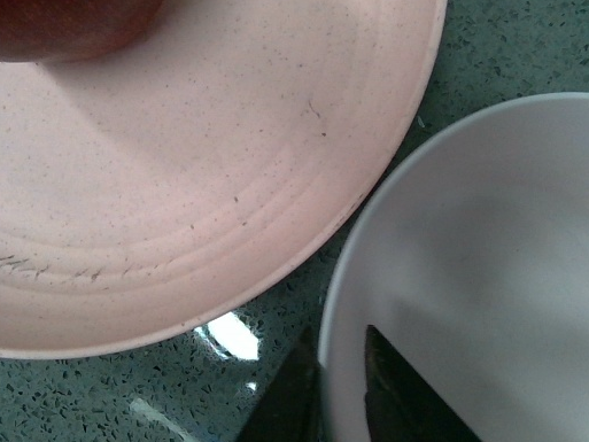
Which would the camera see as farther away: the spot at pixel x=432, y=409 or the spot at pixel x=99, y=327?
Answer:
the spot at pixel x=99, y=327
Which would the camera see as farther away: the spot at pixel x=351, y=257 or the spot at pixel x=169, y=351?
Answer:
the spot at pixel x=169, y=351
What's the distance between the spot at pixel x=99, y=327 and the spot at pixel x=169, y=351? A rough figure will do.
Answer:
29 millimeters
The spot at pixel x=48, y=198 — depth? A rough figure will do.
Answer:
153 millimeters
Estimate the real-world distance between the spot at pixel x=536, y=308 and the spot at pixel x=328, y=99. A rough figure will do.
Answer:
94 millimeters
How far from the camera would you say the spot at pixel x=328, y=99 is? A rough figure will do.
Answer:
151 millimeters
